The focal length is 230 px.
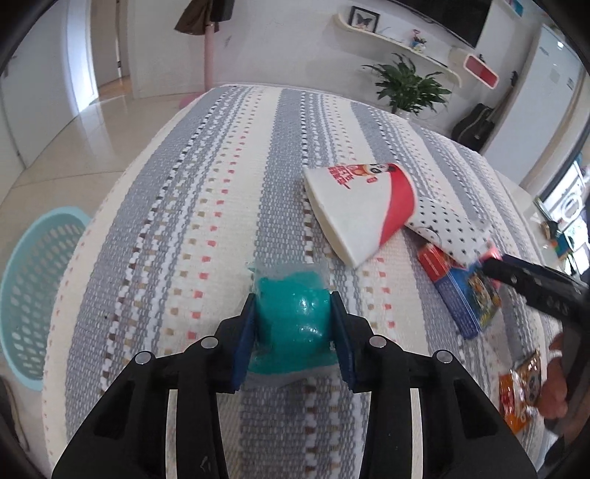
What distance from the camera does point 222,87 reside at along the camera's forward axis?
0.309 m

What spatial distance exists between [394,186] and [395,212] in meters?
0.019

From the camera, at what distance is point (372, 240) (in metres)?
0.145

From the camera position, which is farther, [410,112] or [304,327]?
[410,112]

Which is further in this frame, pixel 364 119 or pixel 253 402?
pixel 364 119

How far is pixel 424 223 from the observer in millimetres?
171

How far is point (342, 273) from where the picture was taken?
15.0cm

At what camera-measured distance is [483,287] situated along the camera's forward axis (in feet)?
0.476

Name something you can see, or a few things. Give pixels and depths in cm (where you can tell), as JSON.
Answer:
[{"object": "table", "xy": [177, 206], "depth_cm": 15.7}, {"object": "pale blue basket", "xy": [37, 291]}, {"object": "teal packet", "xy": [291, 324], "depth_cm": 9.9}, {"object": "orange snack packet", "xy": [520, 391]}]

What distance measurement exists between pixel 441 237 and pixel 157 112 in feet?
4.958

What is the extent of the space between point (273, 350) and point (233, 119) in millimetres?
261

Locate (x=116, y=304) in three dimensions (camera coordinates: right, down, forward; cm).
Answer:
(-11.4, 3.8, 10.7)

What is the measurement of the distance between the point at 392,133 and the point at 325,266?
0.279 metres

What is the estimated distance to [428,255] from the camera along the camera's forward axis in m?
0.161

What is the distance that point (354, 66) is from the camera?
114.1 cm

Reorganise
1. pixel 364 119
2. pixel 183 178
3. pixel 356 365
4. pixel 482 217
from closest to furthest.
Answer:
pixel 356 365, pixel 183 178, pixel 482 217, pixel 364 119

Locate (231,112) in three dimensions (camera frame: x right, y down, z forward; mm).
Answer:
(-84, -172, 255)

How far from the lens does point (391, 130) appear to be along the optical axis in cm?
31.3
